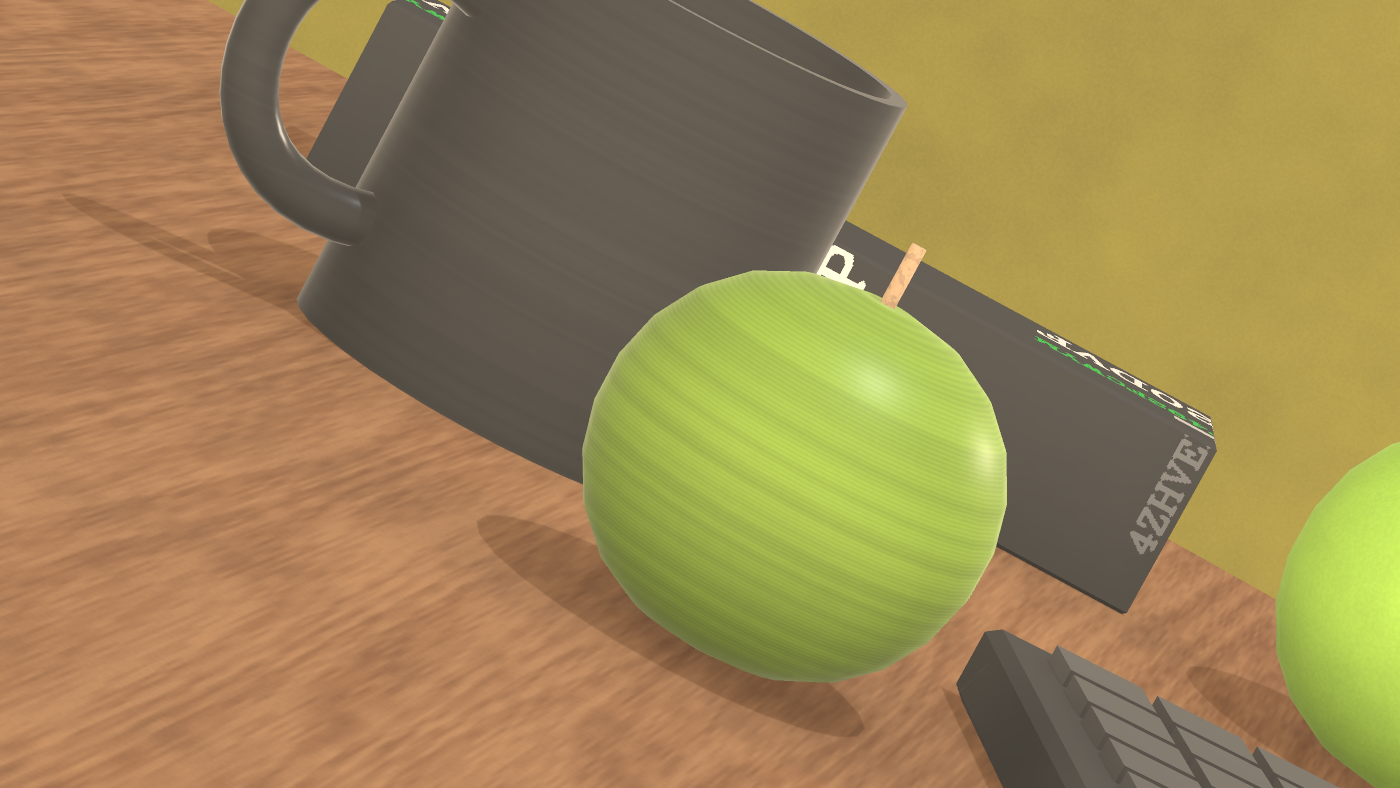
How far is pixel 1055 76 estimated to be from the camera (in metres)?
1.54

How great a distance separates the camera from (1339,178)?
153.1cm

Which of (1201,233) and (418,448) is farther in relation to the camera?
(1201,233)

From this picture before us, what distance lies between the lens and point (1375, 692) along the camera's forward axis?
3.537 feet

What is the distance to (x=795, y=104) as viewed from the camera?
978mm

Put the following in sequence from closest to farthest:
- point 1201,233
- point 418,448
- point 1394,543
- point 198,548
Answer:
point 198,548 → point 418,448 → point 1394,543 → point 1201,233

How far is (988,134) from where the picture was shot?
154.6 cm

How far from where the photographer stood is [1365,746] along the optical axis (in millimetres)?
1086

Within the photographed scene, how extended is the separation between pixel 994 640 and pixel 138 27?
318 millimetres

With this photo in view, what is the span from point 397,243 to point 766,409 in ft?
0.43

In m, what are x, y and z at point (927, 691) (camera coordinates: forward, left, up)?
(0.970, -0.037, -0.049)

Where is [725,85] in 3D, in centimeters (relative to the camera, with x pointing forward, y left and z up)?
(97.3, -0.4, 5.1)

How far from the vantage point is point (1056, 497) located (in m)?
1.15

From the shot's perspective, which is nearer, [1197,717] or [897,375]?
[897,375]

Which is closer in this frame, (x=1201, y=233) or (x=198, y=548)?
(x=198, y=548)

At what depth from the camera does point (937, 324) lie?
1.14 m

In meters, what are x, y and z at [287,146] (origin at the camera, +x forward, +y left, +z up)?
(0.986, 0.069, 0.041)

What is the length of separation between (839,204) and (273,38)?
0.10 meters

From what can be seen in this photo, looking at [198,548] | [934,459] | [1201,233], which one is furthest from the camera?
[1201,233]

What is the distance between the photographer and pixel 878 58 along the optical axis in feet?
5.08

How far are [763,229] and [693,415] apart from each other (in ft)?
0.36

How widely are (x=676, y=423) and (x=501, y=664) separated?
0.07 m

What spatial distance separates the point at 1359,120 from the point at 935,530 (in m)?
0.67
